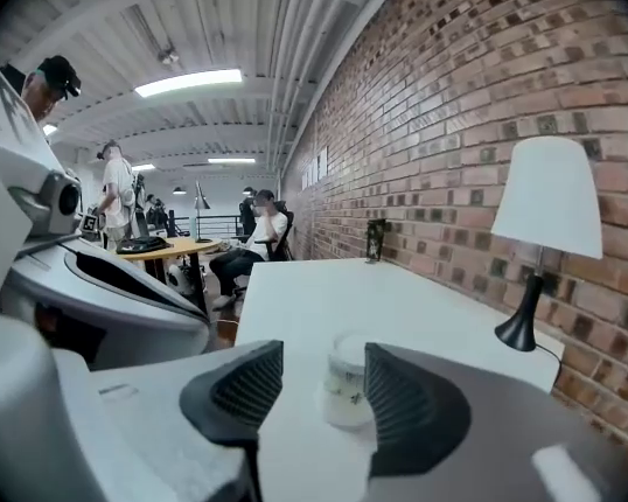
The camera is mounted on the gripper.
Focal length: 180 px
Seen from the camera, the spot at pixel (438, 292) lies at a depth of 0.463 m.
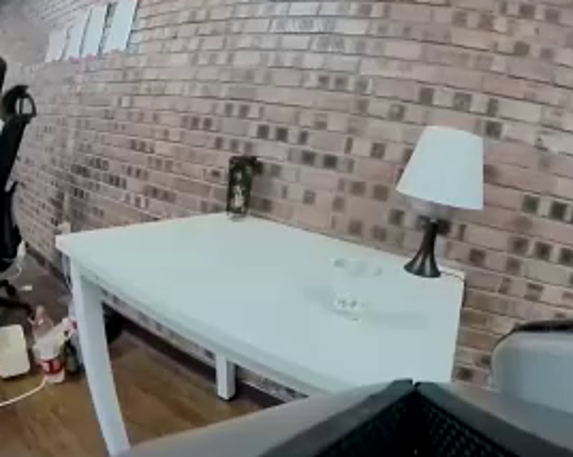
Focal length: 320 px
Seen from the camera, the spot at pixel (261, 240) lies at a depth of 0.918 m.
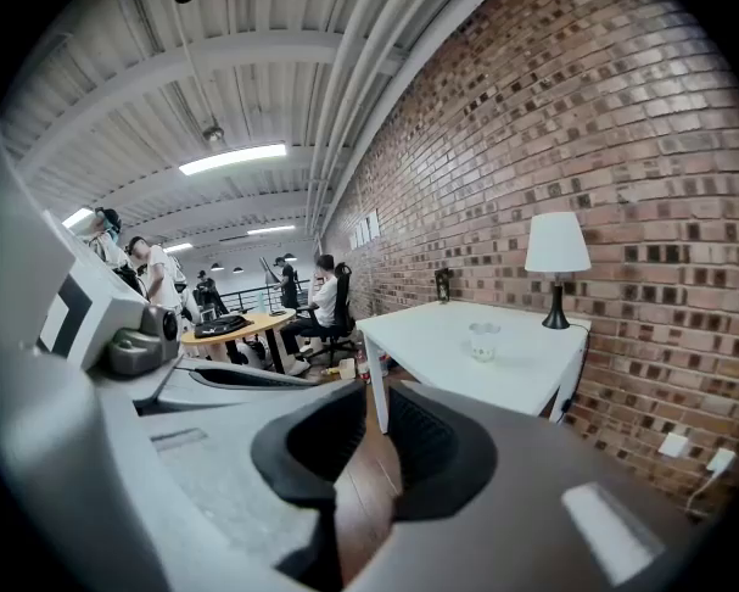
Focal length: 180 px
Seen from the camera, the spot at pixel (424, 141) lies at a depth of 0.993 m.
